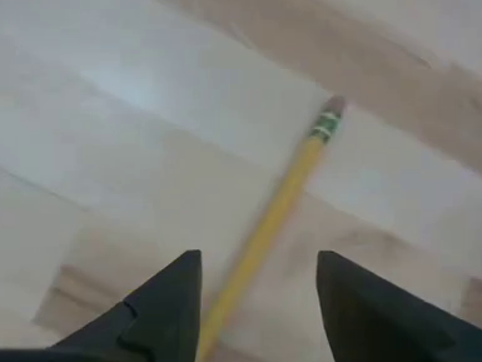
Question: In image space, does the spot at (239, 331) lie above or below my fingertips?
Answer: Below

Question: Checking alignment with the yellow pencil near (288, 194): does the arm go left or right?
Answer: Right

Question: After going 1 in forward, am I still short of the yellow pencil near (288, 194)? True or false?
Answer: True

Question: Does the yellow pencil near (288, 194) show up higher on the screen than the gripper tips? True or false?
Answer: True

